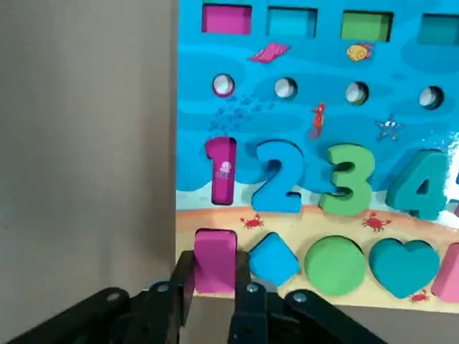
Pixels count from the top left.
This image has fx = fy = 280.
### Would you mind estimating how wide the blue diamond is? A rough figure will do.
3cm.

